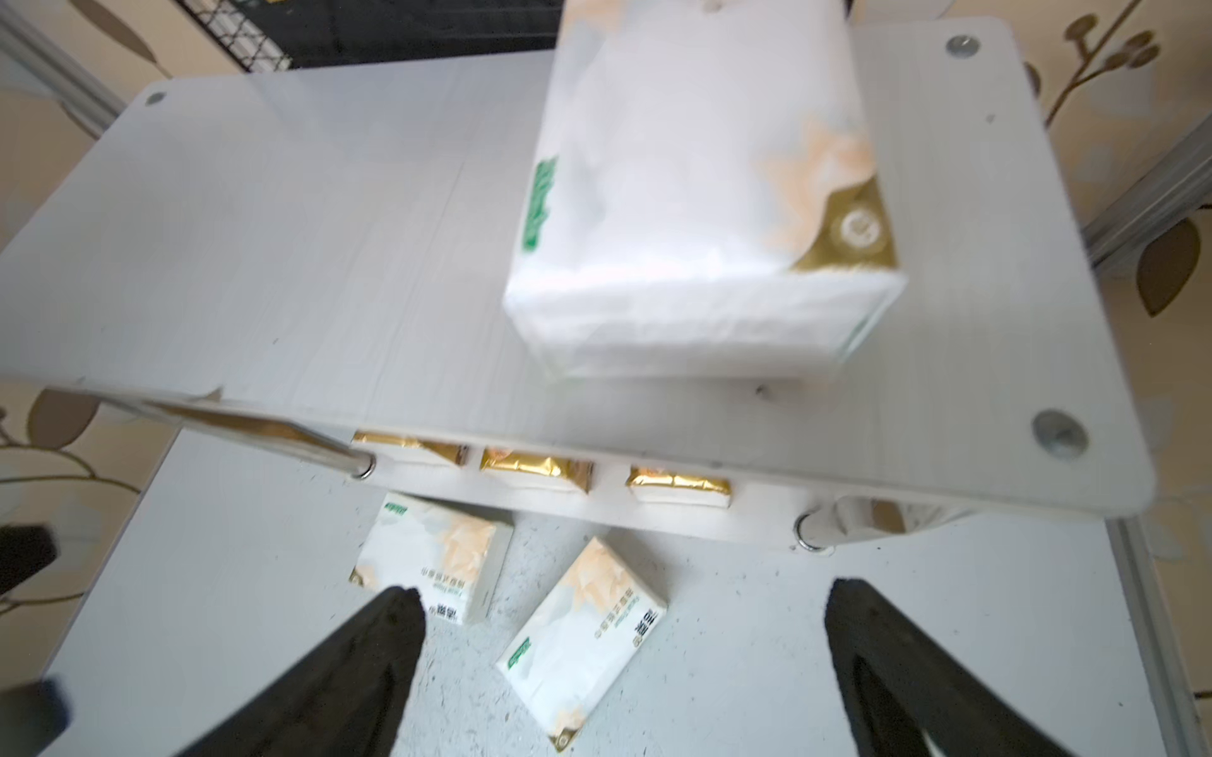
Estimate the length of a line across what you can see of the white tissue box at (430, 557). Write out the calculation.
Actual size ≈ 14.3 cm
Edge pixels: (367, 536), (496, 579)
Apparent size = √((496 − 367)² + (579 − 536)²) = 136 px
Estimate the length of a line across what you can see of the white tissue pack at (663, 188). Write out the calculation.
Actual size ≈ 8.1 cm
Edge pixels: (529, 188), (878, 188)
Apparent size = 878 − 529 = 349 px
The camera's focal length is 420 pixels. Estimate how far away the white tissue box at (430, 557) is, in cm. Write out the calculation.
Distance = focal length × actual size ÷ apparent size = 420 × 14.3 ÷ 136 = 44.2 cm
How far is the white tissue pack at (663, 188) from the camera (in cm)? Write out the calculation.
Distance = focal length × actual size ÷ apparent size = 420 × 8.1 ÷ 349 = 9.7 cm
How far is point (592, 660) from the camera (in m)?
0.371
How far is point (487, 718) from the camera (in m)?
0.413
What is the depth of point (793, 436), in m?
0.137
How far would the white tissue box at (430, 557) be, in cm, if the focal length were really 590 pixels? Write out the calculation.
Distance = focal length × actual size ÷ apparent size = 590 × 14.3 ÷ 136 = 62.0 cm
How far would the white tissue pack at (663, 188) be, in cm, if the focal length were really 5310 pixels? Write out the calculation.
Distance = focal length × actual size ÷ apparent size = 5310 × 8.1 ÷ 349 = 123.2 cm
